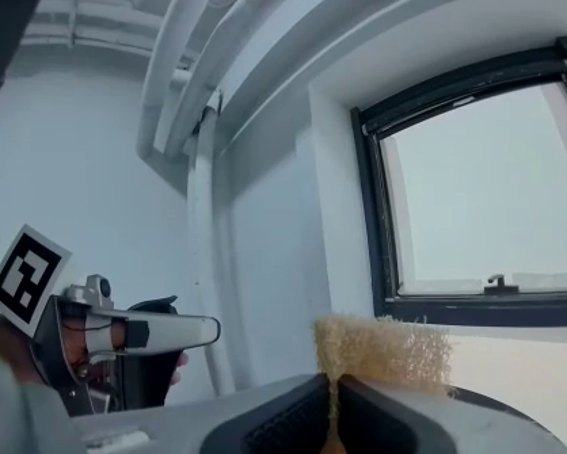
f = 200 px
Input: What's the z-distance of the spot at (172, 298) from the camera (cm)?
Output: Along the camera's viewing axis, the spot at (172, 298) is 72.1 centimeters out.
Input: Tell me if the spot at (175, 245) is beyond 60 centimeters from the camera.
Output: yes
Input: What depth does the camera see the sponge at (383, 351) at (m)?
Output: The sponge at (383, 351) appears at a camera distance of 0.078 meters.
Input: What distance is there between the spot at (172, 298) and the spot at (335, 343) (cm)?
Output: The Euclidean distance from the spot at (172, 298) to the spot at (335, 343) measures 79.6 centimeters.
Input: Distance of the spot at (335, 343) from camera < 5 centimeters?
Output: no
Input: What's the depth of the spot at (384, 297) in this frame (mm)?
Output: The camera is separated from the spot at (384, 297) by 707 millimeters.
